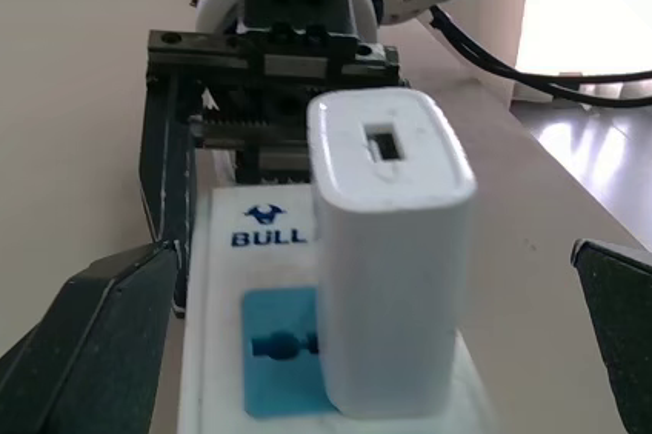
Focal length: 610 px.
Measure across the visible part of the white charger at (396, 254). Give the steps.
Actual span: about 5.9 cm
Edge pixels: (389, 88), (404, 417)
Apparent span = sqrt((404 - 389)^2 + (417 - 88)^2) = 329 px
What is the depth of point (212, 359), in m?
0.114
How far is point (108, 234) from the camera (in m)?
0.211
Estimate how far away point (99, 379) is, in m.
0.069
